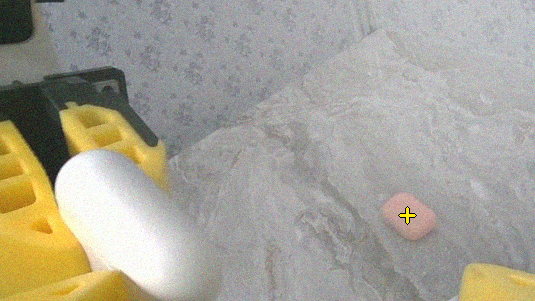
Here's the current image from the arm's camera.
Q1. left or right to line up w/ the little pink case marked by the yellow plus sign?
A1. Right

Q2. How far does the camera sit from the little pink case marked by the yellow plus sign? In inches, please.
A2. 16.5 inches

